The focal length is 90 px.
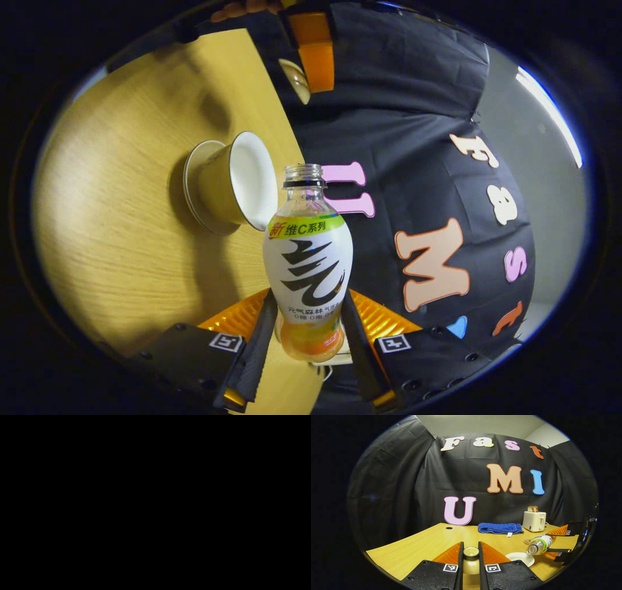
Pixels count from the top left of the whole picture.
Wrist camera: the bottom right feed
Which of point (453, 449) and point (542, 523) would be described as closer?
point (542, 523)

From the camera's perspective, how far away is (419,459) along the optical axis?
0.921m

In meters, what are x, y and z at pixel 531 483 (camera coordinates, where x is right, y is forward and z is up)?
(0.787, 0.805, 0.271)

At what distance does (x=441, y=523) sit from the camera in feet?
2.766

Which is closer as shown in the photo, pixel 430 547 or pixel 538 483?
pixel 430 547

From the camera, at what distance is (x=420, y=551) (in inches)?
9.64

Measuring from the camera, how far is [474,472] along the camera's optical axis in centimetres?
89.2

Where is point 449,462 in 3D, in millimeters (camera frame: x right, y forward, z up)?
(-227, 974, 581)

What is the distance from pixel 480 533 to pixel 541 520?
48.6 centimetres

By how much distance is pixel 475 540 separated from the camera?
1.415 feet

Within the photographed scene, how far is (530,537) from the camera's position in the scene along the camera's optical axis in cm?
39.7

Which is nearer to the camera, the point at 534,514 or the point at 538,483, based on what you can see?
the point at 534,514

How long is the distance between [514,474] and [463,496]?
2.132 ft

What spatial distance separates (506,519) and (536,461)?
1069 mm

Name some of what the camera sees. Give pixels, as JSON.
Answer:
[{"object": "round pale teacup lid", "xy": [470, 551]}]

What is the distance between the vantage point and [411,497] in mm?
846

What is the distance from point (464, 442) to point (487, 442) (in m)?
0.344

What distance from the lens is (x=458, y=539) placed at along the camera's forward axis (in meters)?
0.430
